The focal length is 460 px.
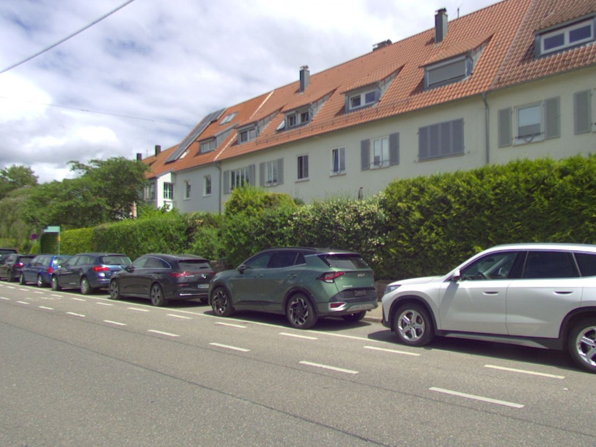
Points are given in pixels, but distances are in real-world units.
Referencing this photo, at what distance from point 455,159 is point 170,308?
44.2 feet

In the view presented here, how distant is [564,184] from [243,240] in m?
10.4

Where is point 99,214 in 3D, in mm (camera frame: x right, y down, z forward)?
(-13719, -543, 33074)

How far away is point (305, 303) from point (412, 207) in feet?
14.2

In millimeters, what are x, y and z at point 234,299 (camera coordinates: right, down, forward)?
(-1450, 1700, 10736)

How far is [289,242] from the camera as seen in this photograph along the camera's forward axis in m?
14.6

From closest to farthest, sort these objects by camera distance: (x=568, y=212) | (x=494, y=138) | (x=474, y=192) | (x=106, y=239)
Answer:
1. (x=568, y=212)
2. (x=474, y=192)
3. (x=494, y=138)
4. (x=106, y=239)

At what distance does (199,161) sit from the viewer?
35.0m

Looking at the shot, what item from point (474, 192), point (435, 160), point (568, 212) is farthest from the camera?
point (435, 160)

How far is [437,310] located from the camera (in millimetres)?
7074

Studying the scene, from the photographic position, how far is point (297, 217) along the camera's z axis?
47.3ft

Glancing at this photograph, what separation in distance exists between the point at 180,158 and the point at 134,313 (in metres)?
29.5

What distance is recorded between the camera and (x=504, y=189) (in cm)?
1014

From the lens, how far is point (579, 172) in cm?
920

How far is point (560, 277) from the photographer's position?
5.95 metres

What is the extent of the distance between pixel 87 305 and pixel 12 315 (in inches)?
97.9

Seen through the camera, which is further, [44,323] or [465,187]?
[465,187]

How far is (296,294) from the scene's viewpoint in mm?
9551

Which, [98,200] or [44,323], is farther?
[98,200]

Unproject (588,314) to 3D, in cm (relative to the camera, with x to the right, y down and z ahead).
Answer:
(380, 115, 580)

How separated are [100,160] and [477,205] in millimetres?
29821

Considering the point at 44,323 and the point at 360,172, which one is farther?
the point at 360,172

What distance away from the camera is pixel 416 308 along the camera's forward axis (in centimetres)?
737
